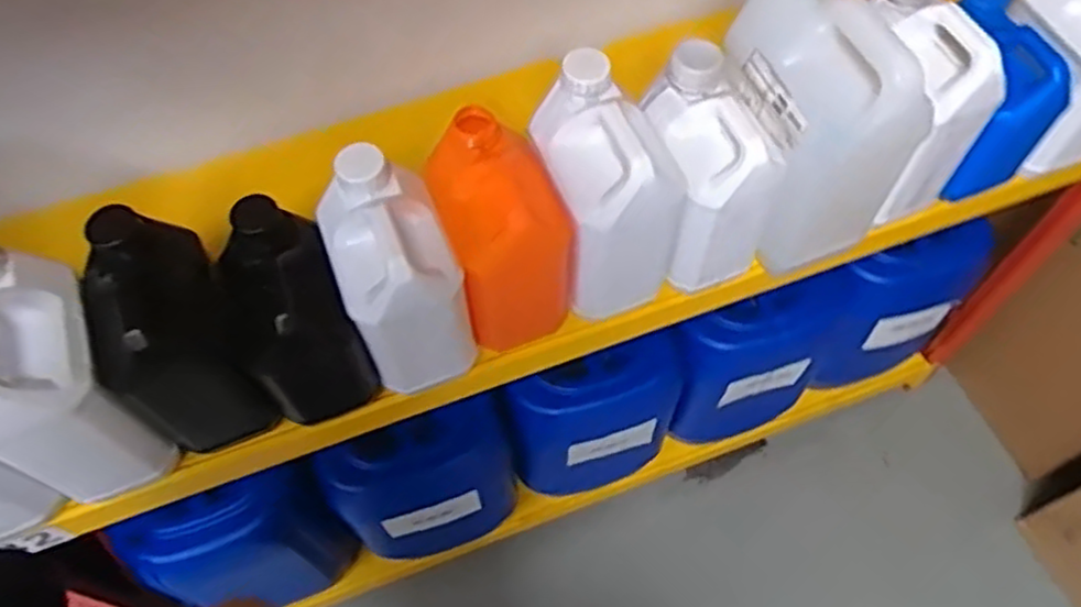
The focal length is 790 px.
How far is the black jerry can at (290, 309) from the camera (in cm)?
74.7
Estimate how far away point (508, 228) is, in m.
0.72
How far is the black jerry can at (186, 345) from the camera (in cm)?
70.9
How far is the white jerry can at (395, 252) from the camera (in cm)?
74.8
